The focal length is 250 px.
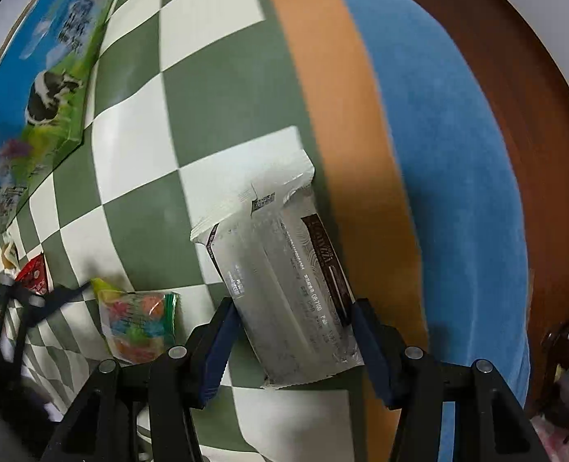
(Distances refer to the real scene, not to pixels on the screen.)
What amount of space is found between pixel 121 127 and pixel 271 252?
140mm

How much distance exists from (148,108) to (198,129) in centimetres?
4.7

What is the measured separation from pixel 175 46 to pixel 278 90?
8.5 centimetres

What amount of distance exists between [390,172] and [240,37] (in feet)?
0.361

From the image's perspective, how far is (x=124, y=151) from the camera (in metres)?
0.139

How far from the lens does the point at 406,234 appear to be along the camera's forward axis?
0.111 metres

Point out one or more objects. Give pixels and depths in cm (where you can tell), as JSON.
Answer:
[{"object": "checkered cloth", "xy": [141, 157], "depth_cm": 13.5}, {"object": "grey-white wrapped snack bar", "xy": [280, 288], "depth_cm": 9.8}, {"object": "red packet", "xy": [35, 276]}, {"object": "blue milk carton box", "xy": [35, 84]}]

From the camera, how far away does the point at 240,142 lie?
0.120 meters

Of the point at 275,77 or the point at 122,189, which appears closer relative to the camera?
the point at 275,77

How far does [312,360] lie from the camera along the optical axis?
0.323 ft

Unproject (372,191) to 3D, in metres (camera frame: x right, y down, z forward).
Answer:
(0.040, -0.019, 0.112)

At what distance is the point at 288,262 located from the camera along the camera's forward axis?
0.098 meters

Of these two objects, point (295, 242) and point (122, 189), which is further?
point (122, 189)

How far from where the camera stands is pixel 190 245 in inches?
5.31

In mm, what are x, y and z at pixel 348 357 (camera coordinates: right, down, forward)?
(27, 54, 98)

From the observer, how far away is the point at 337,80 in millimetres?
107

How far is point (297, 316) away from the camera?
0.096 meters
